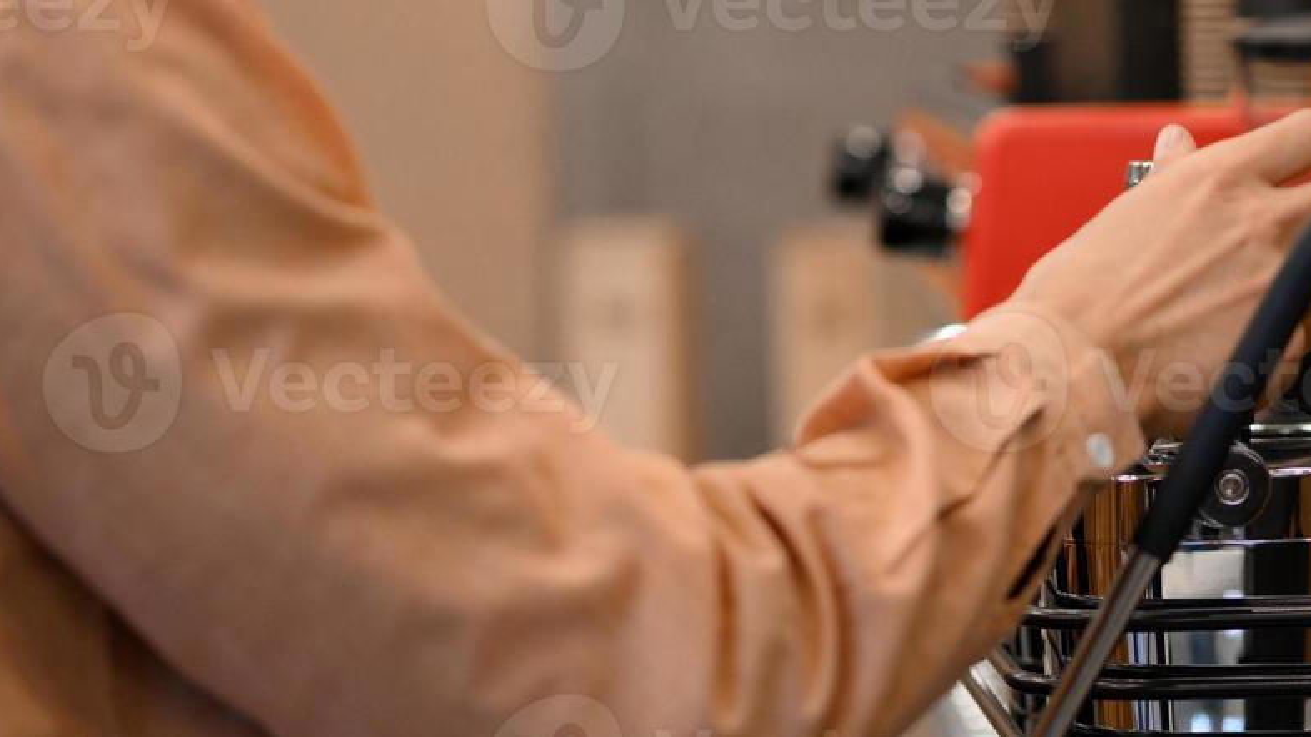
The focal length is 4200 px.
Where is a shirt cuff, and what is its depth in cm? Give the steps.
Location: (1058, 387)
Endpoints: (988, 310), (1135, 462)
Size in the image = √((1135 − 988)² + (462 − 310)²) = 211 px
Real size ≈ 8.2 cm
Depth = focal length × real size / size in the image = 4200 × 8.2 / 211 = 163.2 cm
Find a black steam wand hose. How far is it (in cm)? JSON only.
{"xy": [1270, 354], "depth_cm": 160.0}
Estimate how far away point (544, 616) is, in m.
1.498
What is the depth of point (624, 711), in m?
1.512
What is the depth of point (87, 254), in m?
1.453
